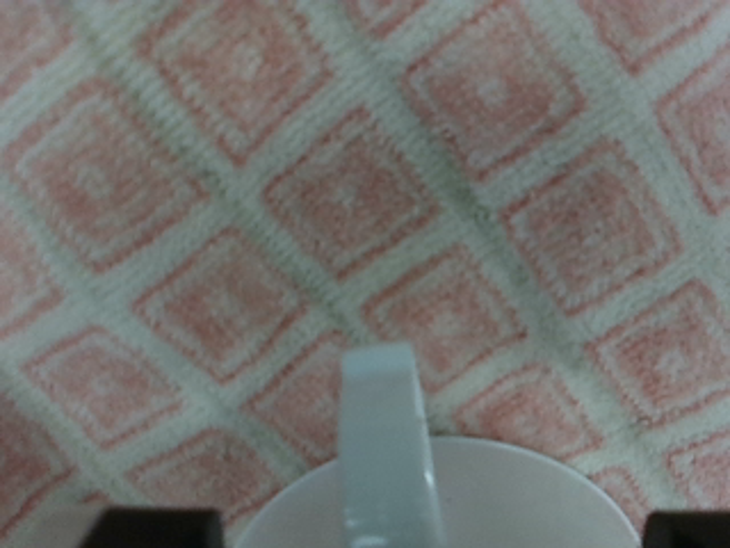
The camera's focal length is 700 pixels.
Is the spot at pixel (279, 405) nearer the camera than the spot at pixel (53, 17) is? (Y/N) N
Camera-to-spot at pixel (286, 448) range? 10.5 centimeters
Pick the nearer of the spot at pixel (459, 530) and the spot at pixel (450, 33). the spot at pixel (450, 33)
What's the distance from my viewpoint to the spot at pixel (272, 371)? 9.9 centimeters
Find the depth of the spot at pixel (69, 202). 8.5 centimeters
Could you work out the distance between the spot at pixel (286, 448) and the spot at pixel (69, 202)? 4.7 centimeters
